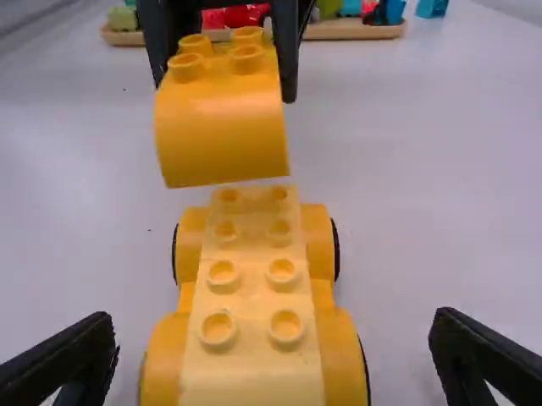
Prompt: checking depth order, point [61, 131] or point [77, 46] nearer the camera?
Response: point [61, 131]

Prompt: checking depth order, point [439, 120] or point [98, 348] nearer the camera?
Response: point [98, 348]

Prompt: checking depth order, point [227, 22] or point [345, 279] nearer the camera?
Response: point [345, 279]

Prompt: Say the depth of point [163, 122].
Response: 75 mm

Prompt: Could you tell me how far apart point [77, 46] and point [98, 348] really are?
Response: 433 mm

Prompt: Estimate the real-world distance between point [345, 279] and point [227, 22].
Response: 364 mm

